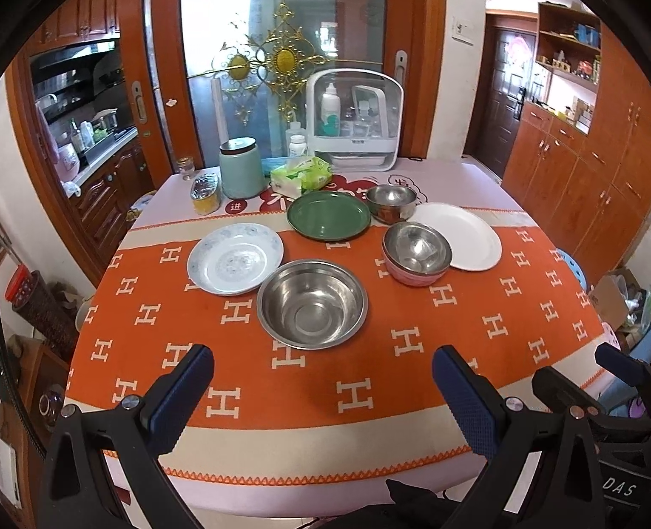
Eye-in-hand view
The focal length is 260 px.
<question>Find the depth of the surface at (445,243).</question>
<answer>42.5 cm</answer>
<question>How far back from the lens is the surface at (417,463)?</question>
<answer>23.9 cm</answer>
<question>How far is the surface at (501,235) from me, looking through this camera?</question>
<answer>55.3 cm</answer>
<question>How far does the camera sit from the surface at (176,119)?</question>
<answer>64.6 cm</answer>
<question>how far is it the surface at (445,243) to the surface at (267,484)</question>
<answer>45.4 cm</answer>
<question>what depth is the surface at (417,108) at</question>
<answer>71.7 cm</answer>
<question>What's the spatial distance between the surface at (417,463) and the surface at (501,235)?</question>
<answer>55.7 cm</answer>
